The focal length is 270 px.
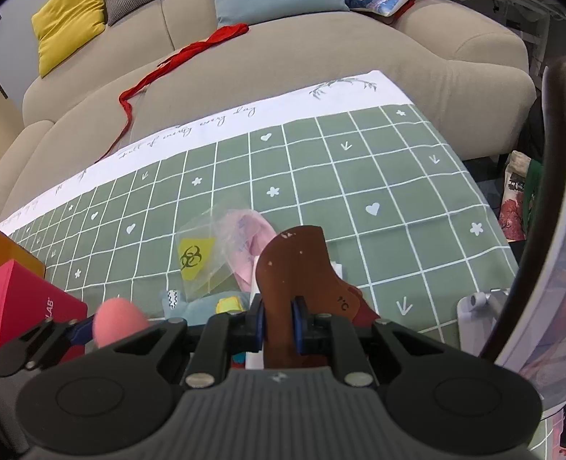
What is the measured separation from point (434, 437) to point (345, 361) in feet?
0.114

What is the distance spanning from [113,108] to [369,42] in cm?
66.7

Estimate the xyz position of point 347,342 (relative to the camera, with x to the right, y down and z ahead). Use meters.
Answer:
(0.021, 0.036, 0.079)

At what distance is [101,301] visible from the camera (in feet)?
0.820

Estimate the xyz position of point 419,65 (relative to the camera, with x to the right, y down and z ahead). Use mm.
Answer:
(275, -333, 421)

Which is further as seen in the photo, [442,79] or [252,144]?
[442,79]

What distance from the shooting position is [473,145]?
0.501 metres

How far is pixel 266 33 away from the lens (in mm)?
577

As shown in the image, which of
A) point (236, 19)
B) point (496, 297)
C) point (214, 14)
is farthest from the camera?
point (214, 14)

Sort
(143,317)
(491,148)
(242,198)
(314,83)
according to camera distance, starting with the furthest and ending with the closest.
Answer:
(491,148)
(314,83)
(242,198)
(143,317)

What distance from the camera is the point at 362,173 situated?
271mm

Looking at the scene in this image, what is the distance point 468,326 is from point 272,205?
21.2 cm

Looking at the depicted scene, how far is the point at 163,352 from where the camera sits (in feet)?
0.228

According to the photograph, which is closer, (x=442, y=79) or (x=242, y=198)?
(x=242, y=198)

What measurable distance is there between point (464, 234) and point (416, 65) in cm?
40.8

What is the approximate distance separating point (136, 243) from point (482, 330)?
354 millimetres

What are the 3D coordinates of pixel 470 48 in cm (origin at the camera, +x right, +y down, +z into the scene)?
(42.8, -42.0, 39.8)

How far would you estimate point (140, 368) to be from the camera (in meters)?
0.059

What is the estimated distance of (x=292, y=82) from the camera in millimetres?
420

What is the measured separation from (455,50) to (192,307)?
69.5cm

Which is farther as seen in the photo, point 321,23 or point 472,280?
point 321,23

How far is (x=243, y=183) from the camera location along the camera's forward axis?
0.974 feet

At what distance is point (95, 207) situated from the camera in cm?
34.8
